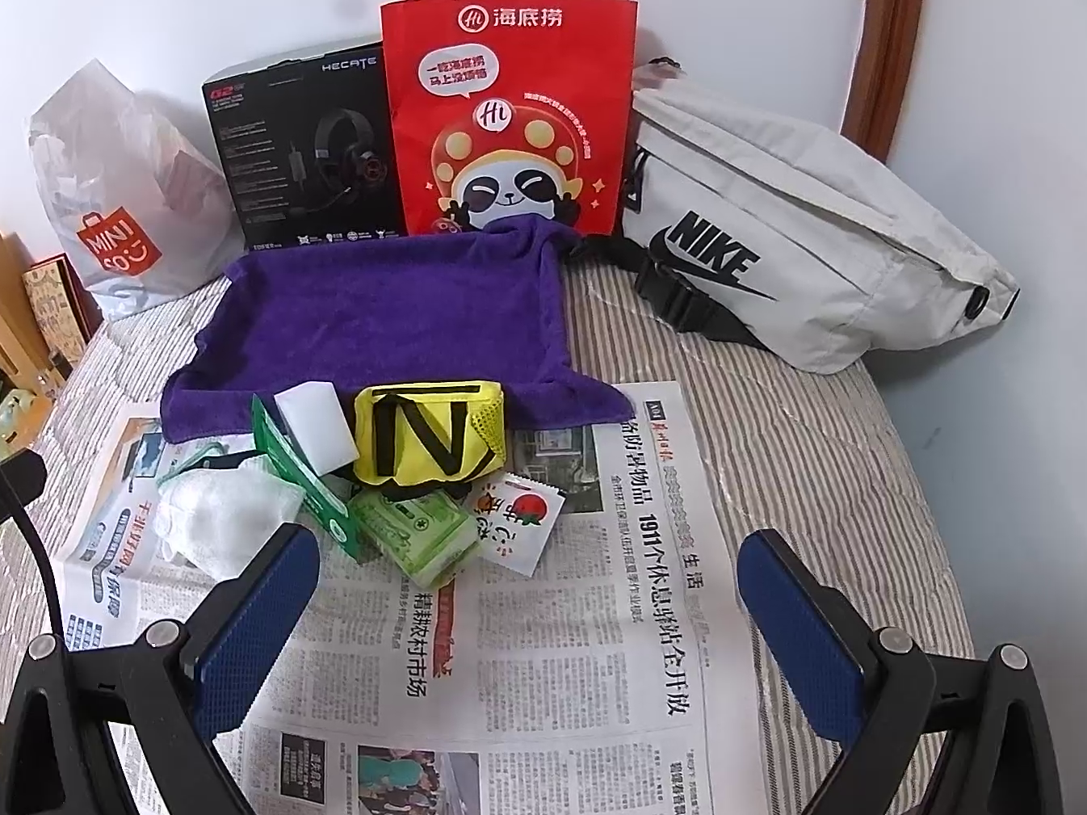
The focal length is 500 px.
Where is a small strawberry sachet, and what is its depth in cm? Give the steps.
Location: (518, 522)
Edges: (490, 562), (526, 478)
Size in pixels = √((526 − 490)² + (562 − 478)²) = 91 px
Actual size ≈ 6.2 cm
Depth = focal length × actual size ÷ size in pixels = 500 × 6.2 ÷ 91 = 34.1 cm
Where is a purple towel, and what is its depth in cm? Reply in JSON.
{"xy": [396, 315], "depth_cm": 45.8}
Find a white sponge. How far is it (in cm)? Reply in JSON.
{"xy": [312, 416], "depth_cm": 28.1}
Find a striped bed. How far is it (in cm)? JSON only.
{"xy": [800, 453], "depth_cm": 35.6}
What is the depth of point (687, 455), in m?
0.356
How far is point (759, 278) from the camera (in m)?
0.388
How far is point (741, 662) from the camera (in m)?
0.246
